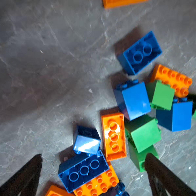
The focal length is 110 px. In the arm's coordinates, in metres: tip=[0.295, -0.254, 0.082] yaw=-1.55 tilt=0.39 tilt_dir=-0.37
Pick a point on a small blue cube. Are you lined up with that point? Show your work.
Small blue cube: at (86, 141)
Spot straight below the gripper: (86, 137)
Offset right in the picture ≈ 0.000 m
Offset up in the picture ≈ -0.004 m
Picture right, in the arm's axes = (cos(yaw), sin(yaw)) = (cos(-1.55), sin(-1.55)) = (0.021, -1.000)
Picture up, in the arm's axes = (-sin(yaw), cos(yaw)) = (1.000, 0.021)
Move = offset right * picture right + offset up * picture up = 0.000 * (0.021, -1.000) + (-0.004) * (1.000, 0.021) = (-0.004, 0.000) m
Goal = tip + move = (0.295, -0.254) + (-0.004, 0.000) = (0.291, -0.254) m
Distance to move = sqrt((-0.004)^2 + 0.000^2) = 0.004 m
Lined up (within 0.02 m)? 0.004 < 0.02, so yes
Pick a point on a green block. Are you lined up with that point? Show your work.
Green block: at (138, 161)
Spot straight below the gripper: (86, 137)
Offset right in the picture ≈ 0.075 m
Offset up in the picture ≈ -0.043 m
Picture right, in the arm's axes = (cos(yaw), sin(yaw)) = (cos(-1.55), sin(-1.55)) = (0.021, -1.000)
Picture up, in the arm's axes = (-sin(yaw), cos(yaw)) = (1.000, 0.021)
Move = offset right * picture right + offset up * picture up = 0.075 * (0.021, -1.000) + (-0.043) * (1.000, 0.021) = (-0.041, -0.076) m
Goal = tip + move = (0.295, -0.254) + (-0.041, -0.076) = (0.254, -0.330) m
Distance to move = sqrt((-0.041)^2 + (-0.076)^2) = 0.086 m
Lined up (within 0.02 m)? 0.086 >= 0.02, so no
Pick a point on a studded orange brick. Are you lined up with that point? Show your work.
Studded orange brick: at (100, 184)
Spot straight below the gripper: (86, 137)
Offset right in the picture ≈ 0.021 m
Offset up in the picture ≈ -0.074 m
Picture right, in the arm's axes = (cos(yaw), sin(yaw)) = (cos(-1.55), sin(-1.55)) = (0.021, -1.000)
Picture up, in the arm's axes = (-sin(yaw), cos(yaw)) = (1.000, 0.021)
Move = offset right * picture right + offset up * picture up = 0.021 * (0.021, -1.000) + (-0.074) * (1.000, 0.021) = (-0.074, -0.023) m
Goal = tip + move = (0.295, -0.254) + (-0.074, -0.023) = (0.221, -0.277) m
Distance to move = sqrt((-0.074)^2 + (-0.023)^2) = 0.077 m
Lined up (within 0.02 m)? 0.077 >= 0.02, so no
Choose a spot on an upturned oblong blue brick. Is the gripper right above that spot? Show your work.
Upturned oblong blue brick: at (83, 171)
Spot straight below the gripper: (86, 137)
Offset right in the picture ≈ -0.003 m
Offset up in the picture ≈ -0.053 m
Picture right, in the arm's axes = (cos(yaw), sin(yaw)) = (cos(-1.55), sin(-1.55)) = (0.021, -1.000)
Picture up, in the arm's axes = (-sin(yaw), cos(yaw)) = (1.000, 0.021)
Move = offset right * picture right + offset up * picture up = -0.003 * (0.021, -1.000) + (-0.053) * (1.000, 0.021) = (-0.053, 0.002) m
Goal = tip + move = (0.295, -0.254) + (-0.053, 0.002) = (0.242, -0.252) m
Distance to move = sqrt((-0.053)^2 + 0.002^2) = 0.053 m
Lined up (within 0.02 m)? 0.053 >= 0.02, so no
